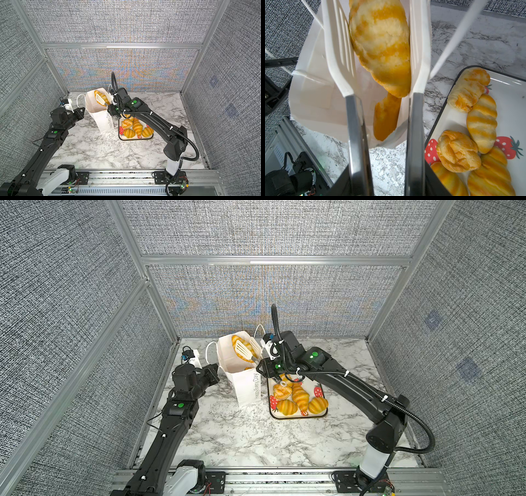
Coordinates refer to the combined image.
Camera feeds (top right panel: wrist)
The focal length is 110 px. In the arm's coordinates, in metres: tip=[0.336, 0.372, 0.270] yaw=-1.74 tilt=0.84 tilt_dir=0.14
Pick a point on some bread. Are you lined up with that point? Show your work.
Bread: at (381, 42)
Spot straight below the gripper: (415, 139)
Offset right in the picture ≈ 0.002 m
Offset up in the picture ≈ 0.092 m
Picture right, in the arm's axes = (cos(yaw), sin(yaw)) = (cos(-1.74), sin(-1.74)) = (-0.168, -0.986)
Picture up, in the arm's axes = (-sin(yaw), cos(yaw)) = (0.986, -0.168)
Move = offset right · picture right + offset up · picture up = 0.002 · (-0.168, -0.986) + 0.092 · (0.986, -0.168) = (0.090, -0.017) m
Target = tip + move = (0.336, 0.372) + (0.090, -0.017) = (0.426, 0.355) m
Distance to move = √(0.090² + (-0.017)²) = 0.092 m
Lined up (within 0.02 m)? 0.092 ≥ 0.02, so no
